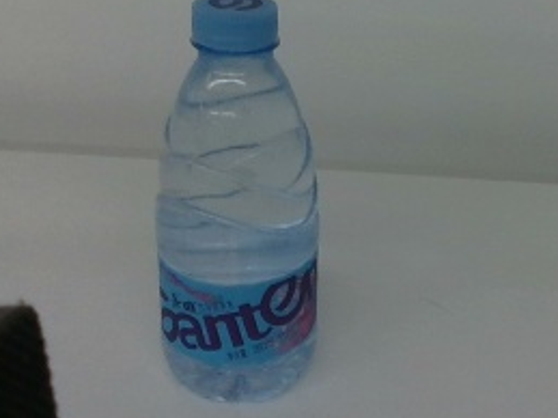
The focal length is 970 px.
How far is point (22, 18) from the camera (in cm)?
62.6
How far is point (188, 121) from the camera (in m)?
0.36
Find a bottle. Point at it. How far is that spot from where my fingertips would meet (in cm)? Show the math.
Where the fingertips would meet: at (451, 381), depth ~ 11.9 cm
Bottle: at (238, 179), depth ~ 36.2 cm
Ahead = object depth - fingertip depth = 36.2 - 11.9 = 24.3 cm
Right of the fingertips ~ -6.6 cm
Down from the fingertips ~ -1.0 cm
Distance = sqrt(ahead**2 + right**2 + down**2) = sqrt(24.3**2 + (-6.6)**2 + (-1.0)**2) = 25.2 cm
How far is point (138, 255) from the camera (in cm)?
50.1
